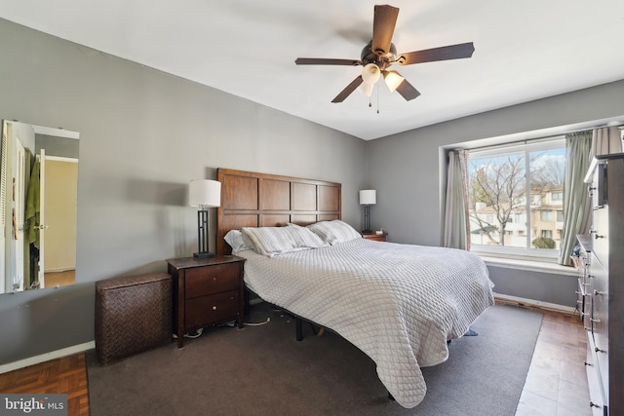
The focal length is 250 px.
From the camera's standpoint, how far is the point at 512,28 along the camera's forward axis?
1941mm

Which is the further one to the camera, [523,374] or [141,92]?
[141,92]

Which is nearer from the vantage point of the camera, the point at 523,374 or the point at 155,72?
the point at 523,374

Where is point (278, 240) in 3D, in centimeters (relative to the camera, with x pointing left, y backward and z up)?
(38, -283, -37)

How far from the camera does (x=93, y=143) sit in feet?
7.14

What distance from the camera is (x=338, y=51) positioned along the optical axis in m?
2.21

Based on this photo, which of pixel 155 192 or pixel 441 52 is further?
pixel 155 192

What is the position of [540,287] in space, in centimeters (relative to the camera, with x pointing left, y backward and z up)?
(-297, -322, -104)

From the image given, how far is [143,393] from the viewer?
161cm

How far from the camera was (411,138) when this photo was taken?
14.4ft

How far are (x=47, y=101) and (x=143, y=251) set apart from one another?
1444 mm

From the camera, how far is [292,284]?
6.92 ft

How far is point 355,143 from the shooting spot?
15.9ft

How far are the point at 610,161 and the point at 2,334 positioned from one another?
3.74 m

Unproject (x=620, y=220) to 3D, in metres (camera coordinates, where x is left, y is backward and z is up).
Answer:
(-1.23, -0.99, -0.05)

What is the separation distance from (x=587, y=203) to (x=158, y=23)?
4.87 metres

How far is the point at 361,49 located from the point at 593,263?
230cm

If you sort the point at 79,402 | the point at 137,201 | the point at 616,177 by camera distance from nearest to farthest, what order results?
the point at 616,177
the point at 79,402
the point at 137,201

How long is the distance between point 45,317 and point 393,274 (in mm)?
2722

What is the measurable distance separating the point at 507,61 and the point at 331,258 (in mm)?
2543

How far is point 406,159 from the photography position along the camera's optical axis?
4.46 metres

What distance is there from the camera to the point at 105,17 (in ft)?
6.07

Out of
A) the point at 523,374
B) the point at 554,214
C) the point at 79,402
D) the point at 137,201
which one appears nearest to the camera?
the point at 79,402
